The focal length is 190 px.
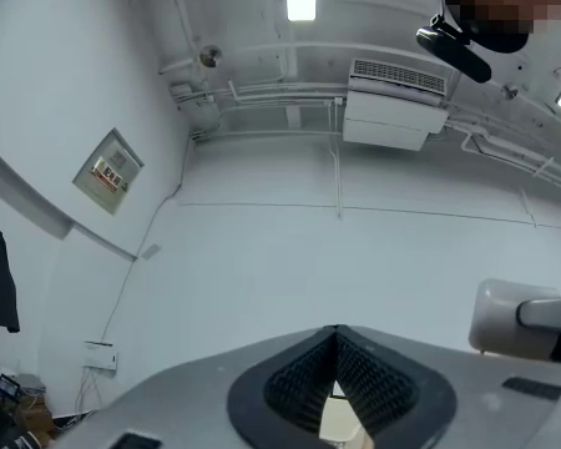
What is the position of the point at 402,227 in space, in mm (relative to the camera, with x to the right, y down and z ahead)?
(1042, 18, 1402)

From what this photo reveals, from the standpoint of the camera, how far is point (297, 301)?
1.297 m

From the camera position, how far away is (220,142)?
2.329m

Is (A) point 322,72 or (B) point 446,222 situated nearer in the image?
(B) point 446,222

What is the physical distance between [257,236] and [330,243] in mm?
618

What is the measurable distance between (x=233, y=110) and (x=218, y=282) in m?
1.832

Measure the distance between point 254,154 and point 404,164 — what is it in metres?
1.683

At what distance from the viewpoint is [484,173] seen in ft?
4.878

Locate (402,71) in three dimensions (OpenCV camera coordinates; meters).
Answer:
(0.949, -1.359, 1.148)

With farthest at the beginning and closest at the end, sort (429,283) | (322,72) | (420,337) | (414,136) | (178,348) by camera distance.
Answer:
1. (322,72)
2. (414,136)
3. (178,348)
4. (429,283)
5. (420,337)

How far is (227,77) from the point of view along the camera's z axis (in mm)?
1795

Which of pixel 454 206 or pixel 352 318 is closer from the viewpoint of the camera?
pixel 352 318

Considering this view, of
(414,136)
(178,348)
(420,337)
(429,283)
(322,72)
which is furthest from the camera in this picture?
(322,72)

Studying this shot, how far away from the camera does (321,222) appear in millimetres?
1570

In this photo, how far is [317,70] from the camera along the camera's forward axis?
5.523 ft

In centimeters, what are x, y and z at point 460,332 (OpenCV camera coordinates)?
(132.8, 84.2, 88.1)

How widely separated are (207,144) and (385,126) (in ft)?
6.857

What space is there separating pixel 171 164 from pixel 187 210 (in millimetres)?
576

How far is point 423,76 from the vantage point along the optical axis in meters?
1.107

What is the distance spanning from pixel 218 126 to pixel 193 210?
1039 mm

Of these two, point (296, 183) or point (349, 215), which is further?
point (296, 183)

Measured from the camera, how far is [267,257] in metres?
1.508

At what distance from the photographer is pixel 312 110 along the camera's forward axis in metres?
2.050
